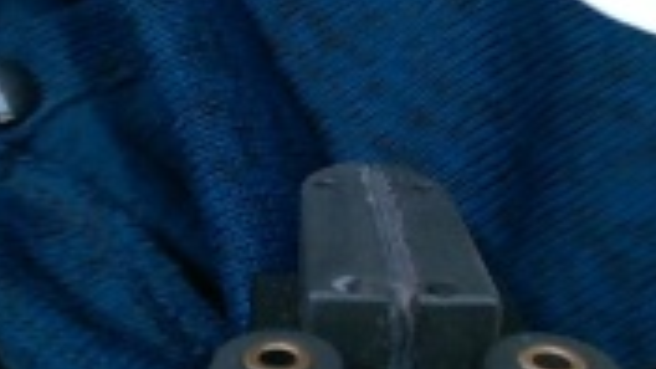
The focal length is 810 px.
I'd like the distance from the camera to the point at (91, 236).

Roughly 0.137 m.

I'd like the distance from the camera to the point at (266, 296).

Roughly 0.091 m.

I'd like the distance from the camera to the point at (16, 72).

Roughly 0.160 m.

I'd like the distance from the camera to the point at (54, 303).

Roughly 0.132 m.

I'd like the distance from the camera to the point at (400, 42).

Roughly 0.144 m.

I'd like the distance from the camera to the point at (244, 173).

Roughly 0.118 m.

